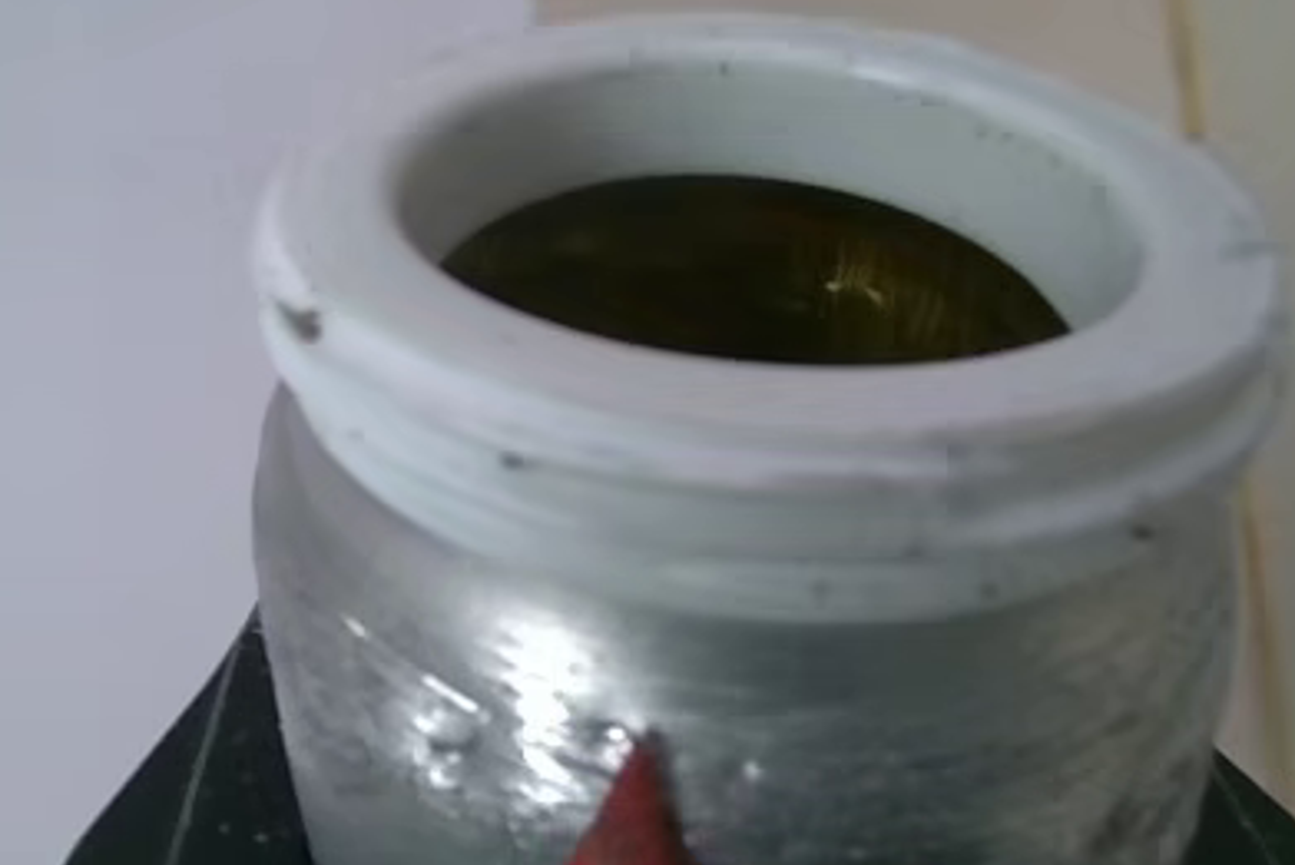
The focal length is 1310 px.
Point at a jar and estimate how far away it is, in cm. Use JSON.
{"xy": [925, 661], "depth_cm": 5.3}
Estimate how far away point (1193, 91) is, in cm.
26.4
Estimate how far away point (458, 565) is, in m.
0.054
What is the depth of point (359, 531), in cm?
5.6
